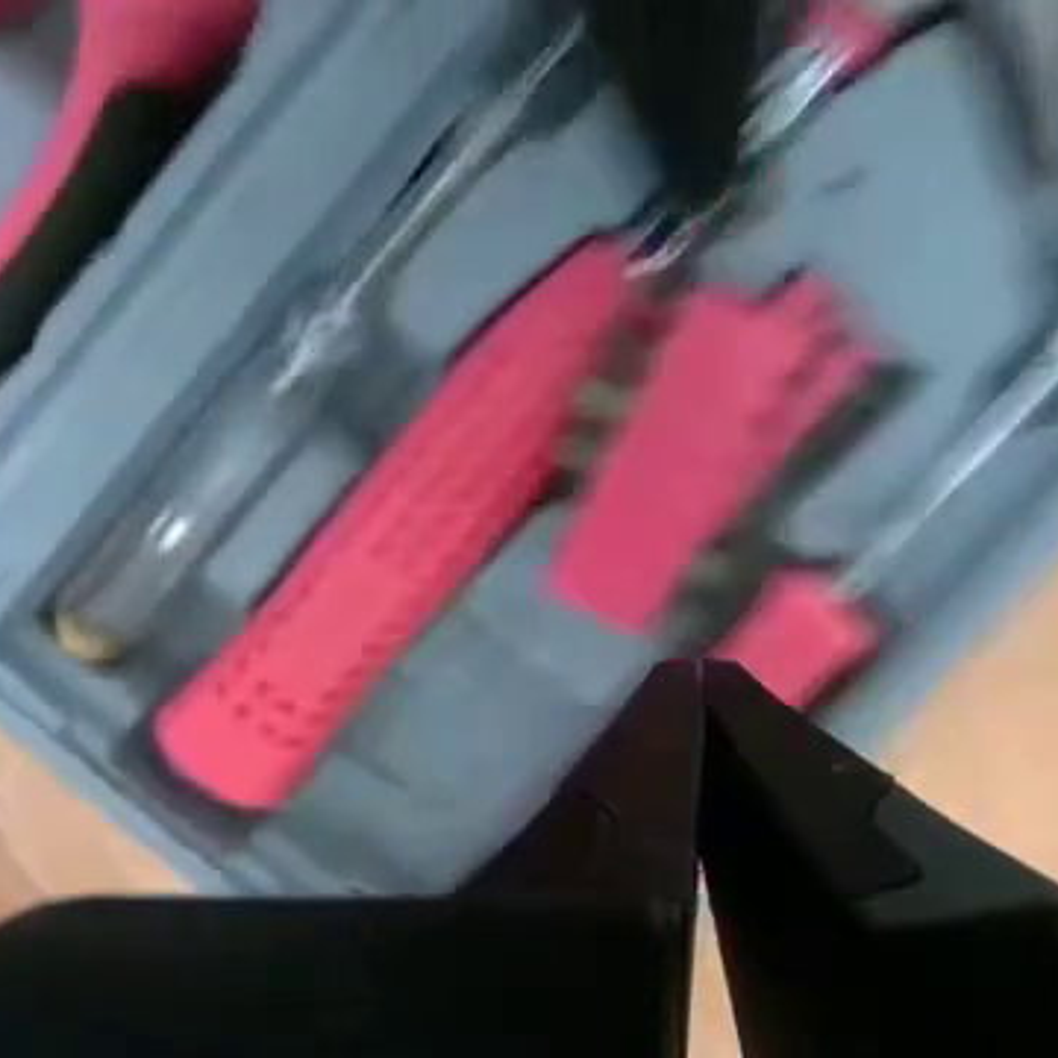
how wide the pink dotted handle at 442,498 is?
Answer:
approx. 22 mm
how far away is the pink dotted handle at 442,498 from the camera in this shot
Answer:
approx. 149 mm
How far does the tool case at 953,245 sit from the pink dotted handle at 442,498?
Answer:
approx. 87 mm
How long do you think the pink dotted handle at 442,498 is?
Answer:
approx. 104 mm
